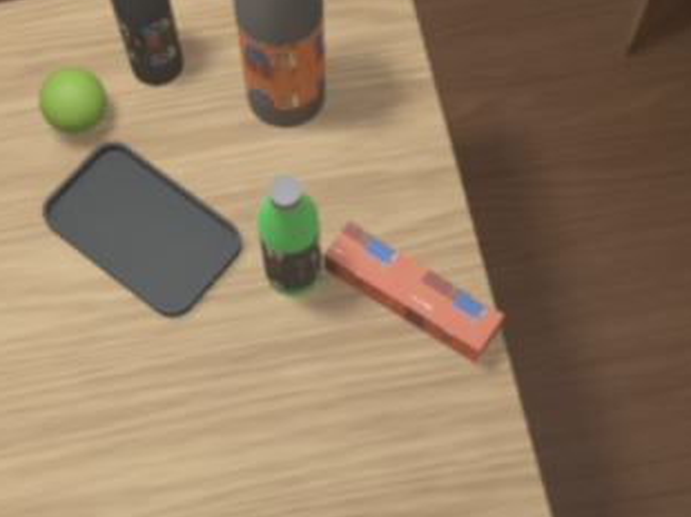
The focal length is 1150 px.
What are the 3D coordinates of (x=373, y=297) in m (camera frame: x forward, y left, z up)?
(1.177, -0.028, -0.040)

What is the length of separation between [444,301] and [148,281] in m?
0.307

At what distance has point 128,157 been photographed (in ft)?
4.096

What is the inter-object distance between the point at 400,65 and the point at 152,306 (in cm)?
39.1

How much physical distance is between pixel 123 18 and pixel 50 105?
0.122m

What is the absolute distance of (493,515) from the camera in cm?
109.6

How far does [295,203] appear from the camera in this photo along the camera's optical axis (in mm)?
1031

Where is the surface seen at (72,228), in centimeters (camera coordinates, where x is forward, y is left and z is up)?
(121.4, 28.9, 3.2)

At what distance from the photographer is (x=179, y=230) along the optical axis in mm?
1213

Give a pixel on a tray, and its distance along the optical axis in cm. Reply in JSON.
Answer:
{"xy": [143, 228], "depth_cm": 121.4}

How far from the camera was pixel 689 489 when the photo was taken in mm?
1728

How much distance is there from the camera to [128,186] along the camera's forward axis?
1.234m

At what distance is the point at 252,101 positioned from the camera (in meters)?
1.247

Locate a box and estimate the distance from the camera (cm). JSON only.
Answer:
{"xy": [413, 293], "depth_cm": 114.5}

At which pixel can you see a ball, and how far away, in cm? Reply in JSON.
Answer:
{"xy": [72, 101], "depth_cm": 120.4}

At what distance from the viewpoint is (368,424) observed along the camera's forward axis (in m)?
1.132

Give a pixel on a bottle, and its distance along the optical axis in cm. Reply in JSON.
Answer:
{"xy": [290, 237], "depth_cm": 106.4}
